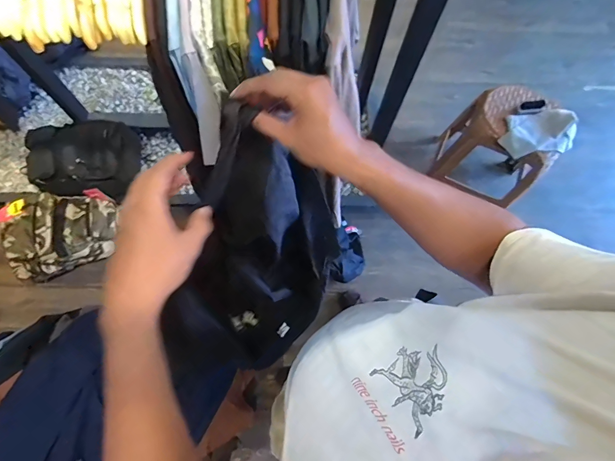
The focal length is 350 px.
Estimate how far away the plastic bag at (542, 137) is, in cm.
128.3
